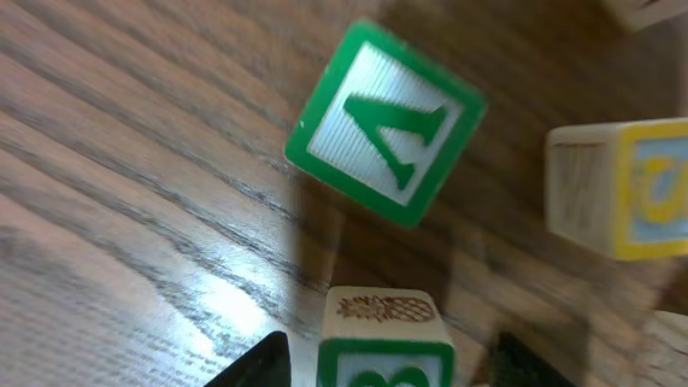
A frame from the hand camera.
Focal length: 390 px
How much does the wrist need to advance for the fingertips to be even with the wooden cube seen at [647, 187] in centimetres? 0.7 cm
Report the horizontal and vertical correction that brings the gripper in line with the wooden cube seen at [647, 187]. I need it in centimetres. 5.7 cm to the right and 4.1 cm up
